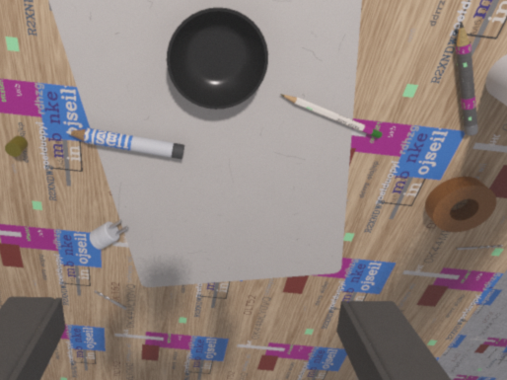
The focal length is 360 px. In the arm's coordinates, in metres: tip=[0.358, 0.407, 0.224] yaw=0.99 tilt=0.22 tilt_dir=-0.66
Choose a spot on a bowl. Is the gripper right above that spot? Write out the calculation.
Bowl: pixel (217, 58)
Where the gripper would land: (209, 55)
Gap right in the image ~ 0.008 m
Gap up in the image ~ -0.003 m
Image right, in the arm's axes = (cos(yaw), sin(yaw)) = (cos(0.99), sin(0.99)) = (0.549, 0.836)
Image up, in the arm's axes = (-sin(yaw), cos(yaw)) = (-0.836, 0.549)
Move = gap right * image right + gap up * image up = 0.008 * (0.549, 0.836) + (-0.003) * (-0.836, 0.549) = (0.007, 0.005) m
Goal = tip + move = (0.358, 0.407) + (0.007, 0.005) = (0.365, 0.412) m
Distance to move = sqrt(0.007**2 + 0.005**2) = 0.009 m
Lined up (within 0.02 m)? 0.009 < 0.02, so yes
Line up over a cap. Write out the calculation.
Cap: pixel (16, 146)
Where the gripper would land: (209, 55)
Gap right in the image ~ -0.210 m
Gap up in the image ~ -0.099 m
Image right, in the arm's axes = (cos(yaw), sin(yaw)) = (cos(0.99), sin(0.99)) = (0.549, 0.836)
Image up, in the arm's axes = (-sin(yaw), cos(yaw)) = (-0.836, 0.549)
Move = gap right * image right + gap up * image up = -0.210 * (0.549, 0.836) + (-0.099) * (-0.836, 0.549) = (-0.033, -0.230) m
Goal = tip + move = (0.358, 0.407) + (-0.033, -0.230) = (0.325, 0.177) m
Distance to move = sqrt((-0.033)**2 + (-0.230)**2) = 0.232 m
Lined up before the move (within 0.02 m)? 0.232 >= 0.02, so no
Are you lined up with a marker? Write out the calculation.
Marker: pixel (129, 142)
Where the gripper would land: (209, 55)
Gap right in the image ~ -0.085 m
Gap up in the image ~ -0.093 m
Image right, in the arm's axes = (cos(yaw), sin(yaw)) = (cos(0.99), sin(0.99)) = (0.549, 0.836)
Image up, in the arm's axes = (-sin(yaw), cos(yaw)) = (-0.836, 0.549)
Move = gap right * image right + gap up * image up = -0.085 * (0.549, 0.836) + (-0.093) * (-0.836, 0.549) = (0.031, -0.122) m
Goal = tip + move = (0.358, 0.407) + (0.031, -0.122) = (0.389, 0.285) m
Distance to move = sqrt(0.031**2 + (-0.122)**2) = 0.126 m
Lined up (within 0.02 m)? 0.126 >= 0.02, so no
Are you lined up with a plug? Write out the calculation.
Plug: pixel (106, 234)
Where the gripper would land: (209, 55)
Gap right in the image ~ -0.124 m
Gap up in the image ~ -0.218 m
Image right, in the arm's axes = (cos(yaw), sin(yaw)) = (cos(0.99), sin(0.99)) = (0.549, 0.836)
Image up, in the arm's axes = (-sin(yaw), cos(yaw)) = (-0.836, 0.549)
Move = gap right * image right + gap up * image up = -0.124 * (0.549, 0.836) + (-0.218) * (-0.836, 0.549) = (0.114, -0.223) m
Goal = tip + move = (0.358, 0.407) + (0.114, -0.223) = (0.472, 0.184) m
Distance to move = sqrt(0.114**2 + (-0.223)**2) = 0.250 m
Lined up (within 0.02 m)? 0.250 >= 0.02, so no
